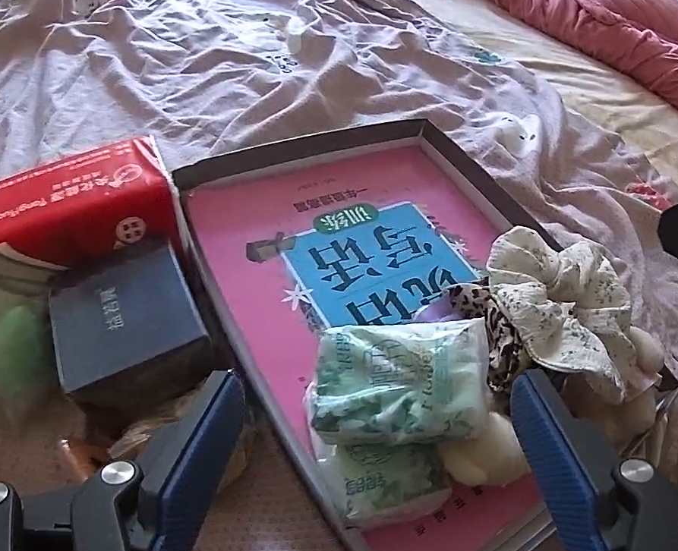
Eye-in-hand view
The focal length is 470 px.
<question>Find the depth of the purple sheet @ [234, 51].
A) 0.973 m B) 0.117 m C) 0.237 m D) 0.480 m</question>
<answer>D</answer>
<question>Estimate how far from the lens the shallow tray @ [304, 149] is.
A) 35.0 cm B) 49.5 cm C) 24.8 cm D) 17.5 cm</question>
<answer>A</answer>
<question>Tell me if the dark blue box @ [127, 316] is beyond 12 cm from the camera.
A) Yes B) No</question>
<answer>A</answer>
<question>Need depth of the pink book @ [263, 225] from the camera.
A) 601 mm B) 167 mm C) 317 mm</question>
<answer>C</answer>
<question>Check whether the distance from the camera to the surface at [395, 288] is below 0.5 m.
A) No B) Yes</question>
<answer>B</answer>
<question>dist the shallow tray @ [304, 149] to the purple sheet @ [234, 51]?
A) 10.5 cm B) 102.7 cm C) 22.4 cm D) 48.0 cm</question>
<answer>C</answer>
